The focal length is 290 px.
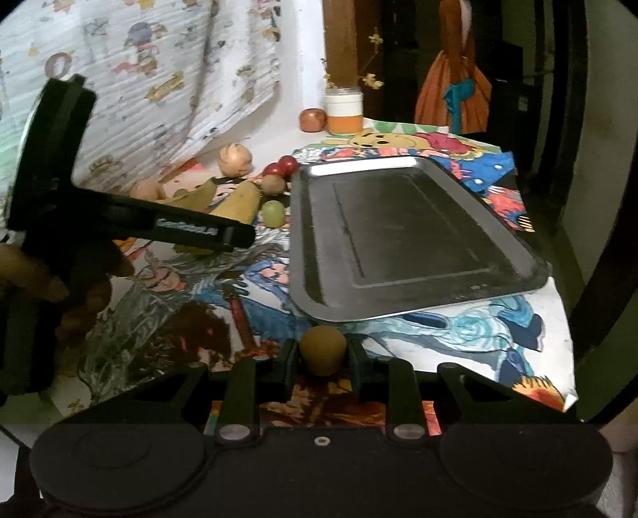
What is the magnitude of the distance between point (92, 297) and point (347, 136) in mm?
595

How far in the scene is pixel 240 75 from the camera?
42.1 centimetres

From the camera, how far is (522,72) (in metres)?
1.474

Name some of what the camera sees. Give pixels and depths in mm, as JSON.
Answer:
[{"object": "small brown round fruit", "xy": [322, 351], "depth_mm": 128}]

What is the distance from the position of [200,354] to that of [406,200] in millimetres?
264

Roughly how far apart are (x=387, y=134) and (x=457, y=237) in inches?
16.85

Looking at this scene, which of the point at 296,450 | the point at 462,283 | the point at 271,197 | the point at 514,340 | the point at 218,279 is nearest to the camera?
the point at 296,450

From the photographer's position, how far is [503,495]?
3.2 cm

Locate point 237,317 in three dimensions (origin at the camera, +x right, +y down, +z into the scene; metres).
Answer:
(-0.055, 0.028, 0.188)

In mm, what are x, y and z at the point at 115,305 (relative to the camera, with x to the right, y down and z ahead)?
(-171, 26, 202)

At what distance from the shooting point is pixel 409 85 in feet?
2.567

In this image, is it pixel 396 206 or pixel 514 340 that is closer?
pixel 514 340

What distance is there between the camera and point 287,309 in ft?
0.652

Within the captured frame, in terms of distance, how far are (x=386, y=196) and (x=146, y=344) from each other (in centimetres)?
28.6

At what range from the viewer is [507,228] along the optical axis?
0.773 feet

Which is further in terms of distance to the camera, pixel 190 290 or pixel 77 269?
pixel 190 290

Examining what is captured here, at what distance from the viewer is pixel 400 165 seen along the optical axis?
403 mm

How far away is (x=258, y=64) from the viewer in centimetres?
44.8
